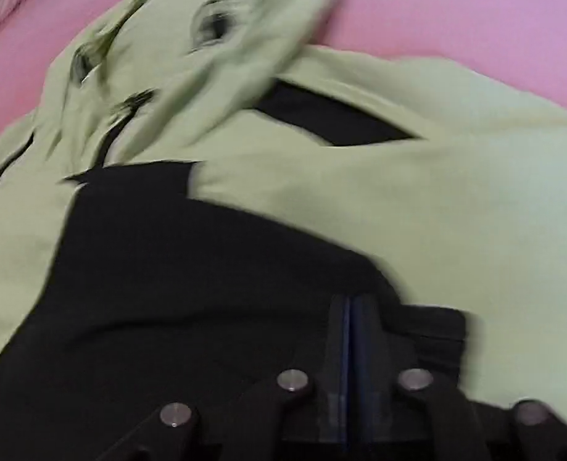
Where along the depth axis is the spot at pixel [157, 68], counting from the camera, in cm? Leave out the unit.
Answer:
22.0
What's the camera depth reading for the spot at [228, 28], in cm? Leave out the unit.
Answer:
20.8
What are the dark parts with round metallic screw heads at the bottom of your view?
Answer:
Your gripper's fingers
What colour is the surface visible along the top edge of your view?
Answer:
The surface along the top is pink.
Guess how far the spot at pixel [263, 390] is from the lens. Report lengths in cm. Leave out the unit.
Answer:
7.7
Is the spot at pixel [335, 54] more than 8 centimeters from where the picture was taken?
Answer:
Yep
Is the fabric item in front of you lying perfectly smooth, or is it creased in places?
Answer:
Creased in places
